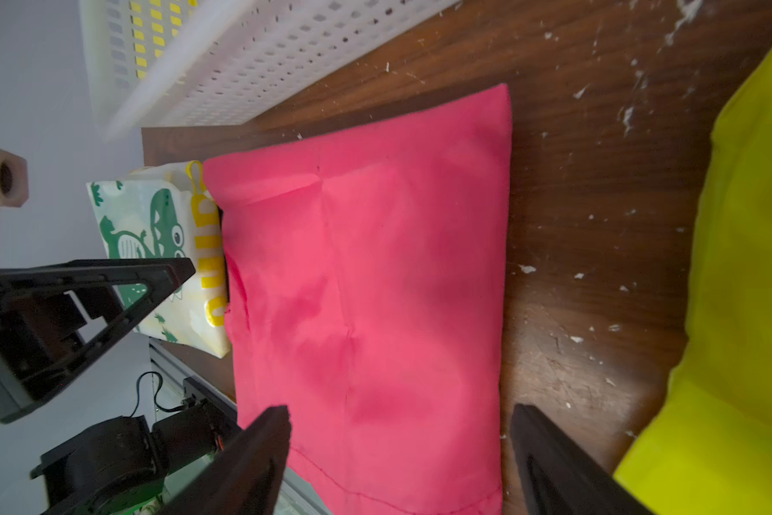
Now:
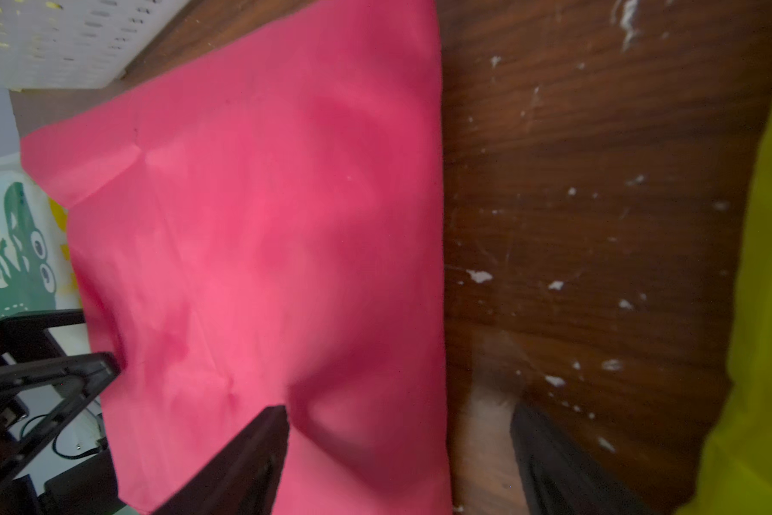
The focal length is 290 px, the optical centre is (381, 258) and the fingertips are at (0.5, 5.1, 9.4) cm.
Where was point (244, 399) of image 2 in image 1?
[362, 340]
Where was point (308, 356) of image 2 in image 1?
[415, 312]
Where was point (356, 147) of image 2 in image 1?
[457, 186]
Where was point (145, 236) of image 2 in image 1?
[303, 231]
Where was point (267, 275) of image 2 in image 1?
[395, 259]
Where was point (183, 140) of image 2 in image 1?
[350, 175]
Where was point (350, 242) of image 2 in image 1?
[451, 241]
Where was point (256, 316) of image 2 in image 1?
[378, 287]
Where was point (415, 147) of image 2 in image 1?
[492, 187]
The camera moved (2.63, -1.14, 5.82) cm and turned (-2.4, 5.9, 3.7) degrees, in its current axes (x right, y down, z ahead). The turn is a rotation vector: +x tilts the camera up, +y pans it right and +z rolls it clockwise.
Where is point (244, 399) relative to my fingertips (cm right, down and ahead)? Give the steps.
Match in image 1: (362, 340)
Lens distortion: small
With the camera's turn undone = (362, 340) rotated by (2.4, -5.9, -3.7) degrees = (337, 330)
Parallax in x = 337 - 244 = 93 px
Pixels from centre = 337 - 381 = -44 px
Depth = (focal length * move right - pixels from centre * move ahead) / parallax = (290 * 2.63 - (-44) * 5.82) / 93 = (762.7 - (-256.08)) / 93 = 1018.78 / 93 = 11.0 cm
Right of the camera: about -5.3 cm
Down from the camera: about 5.0 cm
Offset = (right, down, depth) - fingertips = (-5.3, 5.0, 11.0) - (0.5, 5.1, 9.4) = (-5.8, -0.1, 1.6) cm
Would closing now pinch that exact spot? no
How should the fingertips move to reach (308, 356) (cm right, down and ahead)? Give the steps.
Match in image 1: (415, 312)
Lens distortion: small
With the camera's turn undone = (415, 312) rotated by (2.4, -5.9, -3.7) degrees = (388, 298)
Parallax in x = 388 - 308 = 80 px
Pixels from centre = 388 - 381 = 7 px
Depth = (focal length * move right - pixels from centre * move ahead) / parallax = (290 * 2.63 - 7 * 5.82) / 80 = (762.7 - 40.74) / 80 = 721.96 / 80 = 9.0 cm
Right of the camera: about -2.3 cm
Down from the camera: about 2.9 cm
Offset = (right, down, depth) - fingertips = (-2.3, 2.9, 9.0) - (0.5, 5.1, 9.4) = (-2.8, -2.2, -0.4) cm
Would closing now pinch that exact spot? no
